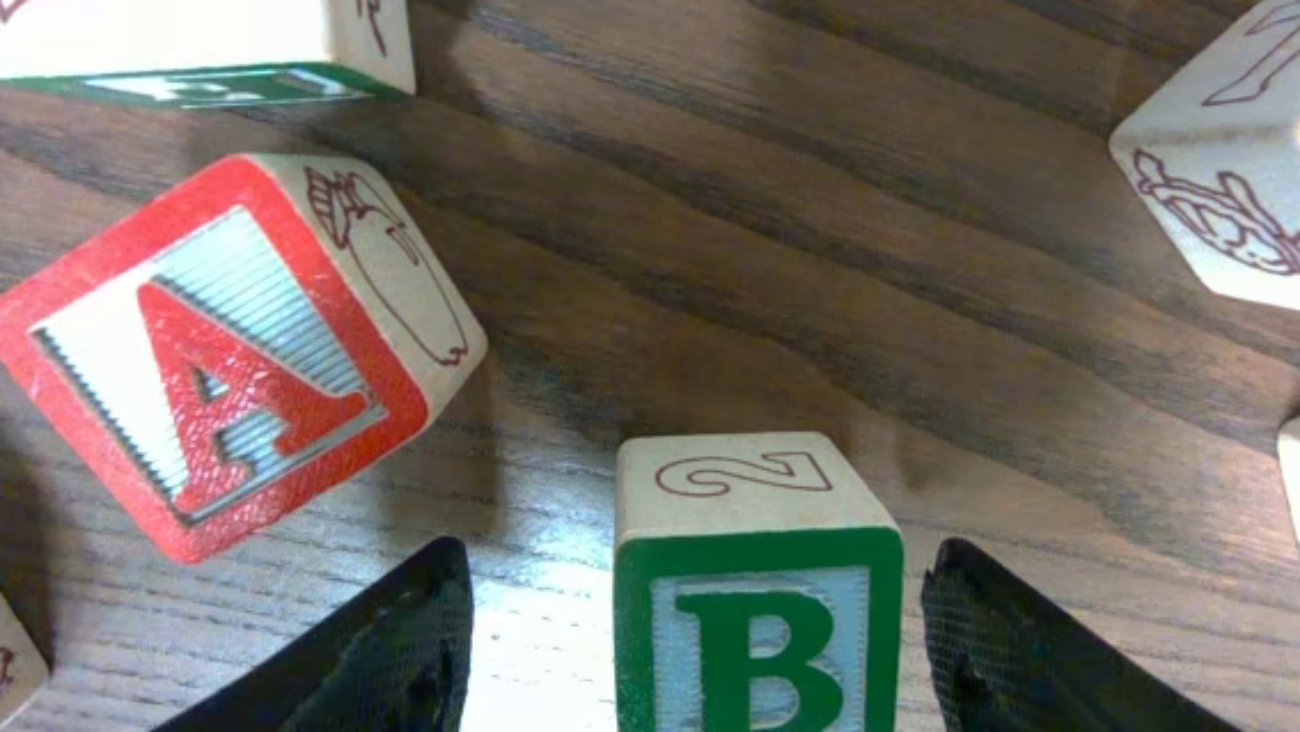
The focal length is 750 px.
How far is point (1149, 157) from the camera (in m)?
0.095
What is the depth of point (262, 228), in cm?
6.5
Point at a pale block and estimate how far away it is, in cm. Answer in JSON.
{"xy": [3, 673], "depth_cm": 9.6}
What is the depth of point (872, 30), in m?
0.096
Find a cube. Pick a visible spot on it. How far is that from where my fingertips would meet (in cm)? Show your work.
Where the fingertips would meet: pixel (685, 583), depth ≈ 9.5 cm
Cube: pixel (1266, 154), depth ≈ 7.7 cm
Ahead = object depth - fingertip depth = 7.7 - 9.5 = -1.8 cm
Right of the fingertips ≈ 6.1 cm
Down from the fingertips ≈ -5.1 cm
Straight-line distance = √(ahead² + right² + down²) = √((-1.8)² + 6.1² + (-5.1)²) = 8.2 cm
